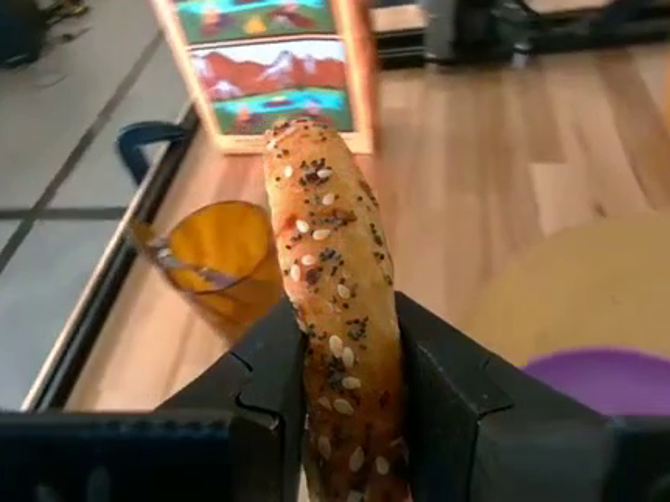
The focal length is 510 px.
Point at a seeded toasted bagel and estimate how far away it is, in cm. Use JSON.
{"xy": [336, 261], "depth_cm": 8.7}
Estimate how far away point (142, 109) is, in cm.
254.2
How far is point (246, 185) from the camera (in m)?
0.589
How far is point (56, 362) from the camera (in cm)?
46.0
